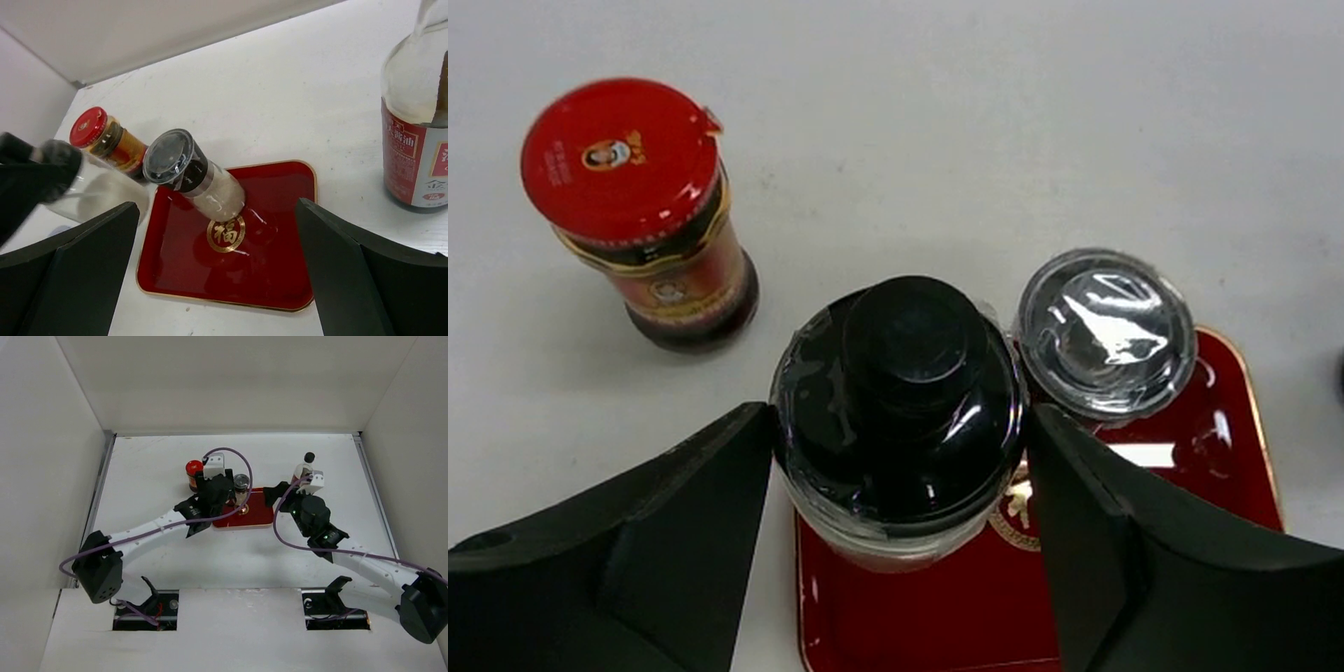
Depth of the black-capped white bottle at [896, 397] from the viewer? 11.0 cm.
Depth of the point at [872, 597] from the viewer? 31.1 cm.
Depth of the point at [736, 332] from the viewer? 34.0 cm.
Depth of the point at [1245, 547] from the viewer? 6.7 cm.
